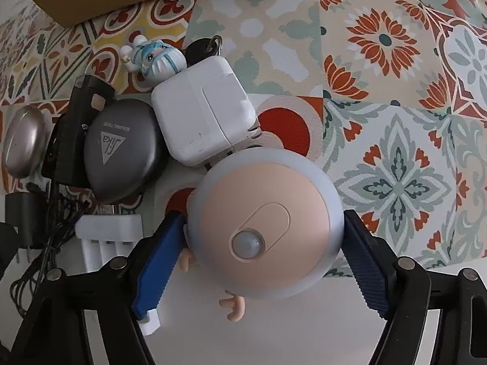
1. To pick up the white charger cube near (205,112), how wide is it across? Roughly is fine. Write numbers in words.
Four centimetres.
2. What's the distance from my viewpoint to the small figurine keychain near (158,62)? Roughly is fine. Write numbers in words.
Twelve centimetres.
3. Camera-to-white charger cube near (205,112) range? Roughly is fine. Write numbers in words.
Eleven centimetres.
